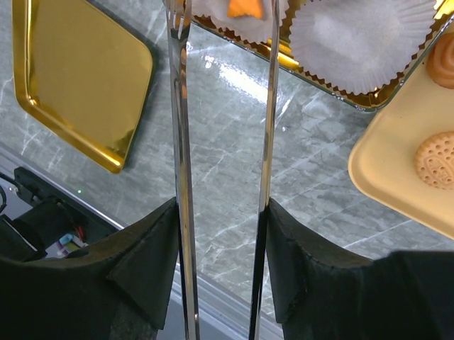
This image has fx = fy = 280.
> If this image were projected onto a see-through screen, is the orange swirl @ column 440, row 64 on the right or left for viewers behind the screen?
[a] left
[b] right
[a] left
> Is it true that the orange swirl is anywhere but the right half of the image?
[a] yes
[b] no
[b] no
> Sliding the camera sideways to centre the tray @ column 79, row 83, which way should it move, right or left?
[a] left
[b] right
[a] left
